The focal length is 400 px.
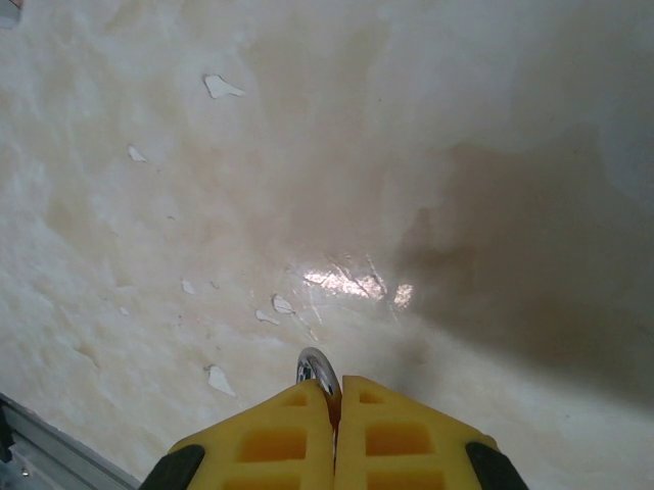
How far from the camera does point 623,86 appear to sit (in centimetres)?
7.4

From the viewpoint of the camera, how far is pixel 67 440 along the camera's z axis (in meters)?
0.293

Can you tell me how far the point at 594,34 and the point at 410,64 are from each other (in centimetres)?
3.6

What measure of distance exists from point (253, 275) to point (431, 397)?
0.226 feet

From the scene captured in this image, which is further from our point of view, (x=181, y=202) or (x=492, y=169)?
(x=181, y=202)

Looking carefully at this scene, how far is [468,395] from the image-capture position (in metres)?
0.109

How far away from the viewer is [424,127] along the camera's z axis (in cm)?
9.4

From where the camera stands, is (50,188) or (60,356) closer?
(50,188)

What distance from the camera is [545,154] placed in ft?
0.273

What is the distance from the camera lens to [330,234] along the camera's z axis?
11.7cm

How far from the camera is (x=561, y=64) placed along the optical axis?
0.077m

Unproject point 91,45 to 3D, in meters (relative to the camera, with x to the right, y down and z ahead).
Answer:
(-0.088, -0.076, 0.148)

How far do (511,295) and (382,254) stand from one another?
34 mm

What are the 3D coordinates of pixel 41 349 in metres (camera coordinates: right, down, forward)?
(-0.191, 0.067, 0.265)

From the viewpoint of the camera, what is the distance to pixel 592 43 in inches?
2.92

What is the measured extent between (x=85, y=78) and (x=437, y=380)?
16.9 cm

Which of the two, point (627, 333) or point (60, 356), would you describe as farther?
point (60, 356)

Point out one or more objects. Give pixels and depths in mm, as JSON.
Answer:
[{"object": "silver shackle", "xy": [318, 368], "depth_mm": 91}]
